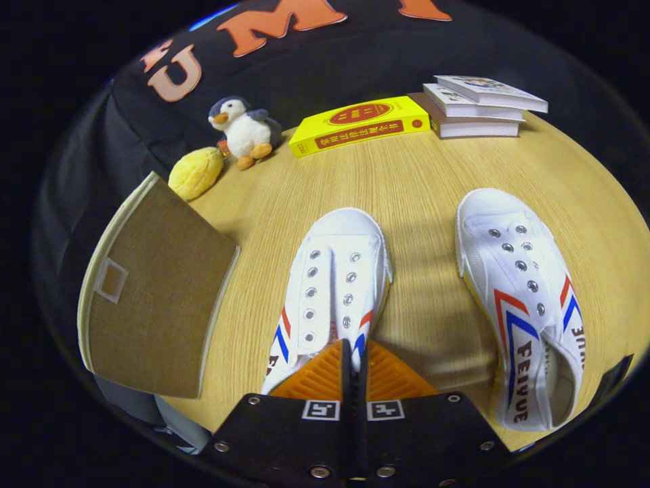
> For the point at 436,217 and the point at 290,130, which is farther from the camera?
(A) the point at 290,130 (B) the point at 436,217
A
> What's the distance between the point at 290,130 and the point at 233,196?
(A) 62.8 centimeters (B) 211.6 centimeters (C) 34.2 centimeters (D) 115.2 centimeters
C
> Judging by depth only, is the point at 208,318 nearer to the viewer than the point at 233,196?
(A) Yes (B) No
A
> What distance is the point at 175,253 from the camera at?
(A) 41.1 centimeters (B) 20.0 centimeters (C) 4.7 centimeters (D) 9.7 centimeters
B
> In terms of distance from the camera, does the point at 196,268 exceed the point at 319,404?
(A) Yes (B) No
A
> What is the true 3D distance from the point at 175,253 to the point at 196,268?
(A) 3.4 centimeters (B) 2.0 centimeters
A
